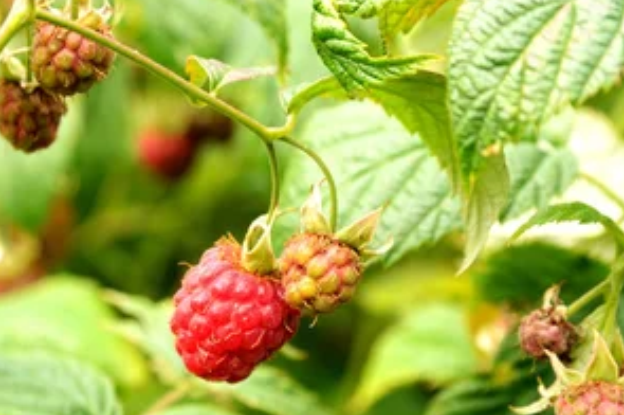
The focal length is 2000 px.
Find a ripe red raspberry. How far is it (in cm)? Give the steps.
Pixel: (229, 316)
Endpoints: (223, 240), (233, 382)
Size in pixels = sqrt((233 - 223)**2 + (382 - 240)**2) = 142 px
Physical size ~ 2.2 cm
Depth = focal length * physical size / size in pixels = 2000 * 2.2 / 142 = 31.0 cm
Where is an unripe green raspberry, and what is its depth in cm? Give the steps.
Pixel: (70, 56)
Endpoints: (32, 75), (111, 34)
Size in pixels = sqrt((111 - 32)**2 + (75 - 34)**2) = 89 px
Physical size ~ 1.4 cm
Depth = focal length * physical size / size in pixels = 2000 * 1.4 / 89 = 31.5 cm
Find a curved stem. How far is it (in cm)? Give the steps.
Pixel: (324, 174)
Endpoints: (295, 138), (337, 227)
Size in pixels = sqrt((337 - 295)**2 + (227 - 138)**2) = 98 px
Physical size ~ 1.5 cm
Depth = focal length * physical size / size in pixels = 2000 * 1.5 / 98 = 30.6 cm
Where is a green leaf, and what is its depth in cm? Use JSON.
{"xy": [570, 39], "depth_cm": 27.9}
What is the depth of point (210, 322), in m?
0.308
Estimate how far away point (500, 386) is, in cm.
37.8
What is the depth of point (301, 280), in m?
0.301
